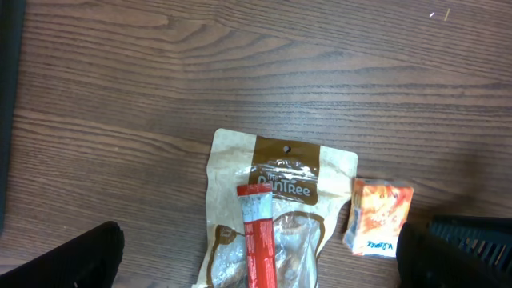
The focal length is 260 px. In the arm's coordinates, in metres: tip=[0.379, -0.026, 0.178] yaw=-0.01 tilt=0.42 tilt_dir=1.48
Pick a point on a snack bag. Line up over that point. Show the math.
Snack bag: pixel (381, 197)
Spot straight below the gripper: (249, 173)
Error right in the image: about 0.131 m
Error up in the image: about -0.024 m
Image right, in the arm's axes = (cos(yaw), sin(yaw)) = (cos(-0.01), sin(-0.01)) = (1.000, -0.010)
Image up, in the arm's axes = (-sin(yaw), cos(yaw)) = (0.010, 1.000)
Move = error right * image right + error up * image up = 0.131 * (1.000, -0.010) + (-0.024) * (0.010, 1.000) = (0.131, -0.025) m
New position = tip + move = (0.379, -0.026) + (0.131, -0.025) = (0.510, -0.051) m
Length of the move = sqrt(0.131^2 + (-0.025)^2) = 0.133 m
Already lined up (within 0.02 m)? 0.133 >= 0.02, so no
